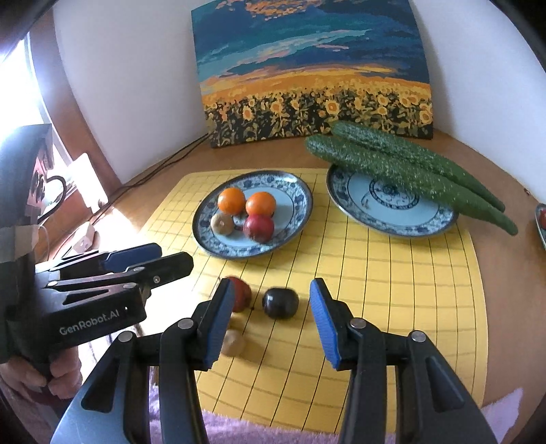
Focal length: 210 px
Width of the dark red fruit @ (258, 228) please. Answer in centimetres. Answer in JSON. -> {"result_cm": 3.0}
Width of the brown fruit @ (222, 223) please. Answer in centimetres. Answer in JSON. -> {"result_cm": 2.9}
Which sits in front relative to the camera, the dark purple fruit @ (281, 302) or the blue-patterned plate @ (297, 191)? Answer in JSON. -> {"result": "dark purple fruit"}
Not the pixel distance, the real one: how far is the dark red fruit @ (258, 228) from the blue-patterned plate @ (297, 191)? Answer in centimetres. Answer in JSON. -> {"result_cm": 8.3}
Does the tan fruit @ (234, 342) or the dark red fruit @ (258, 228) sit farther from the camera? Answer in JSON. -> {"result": "dark red fruit"}
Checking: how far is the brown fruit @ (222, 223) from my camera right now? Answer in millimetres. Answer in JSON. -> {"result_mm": 222}
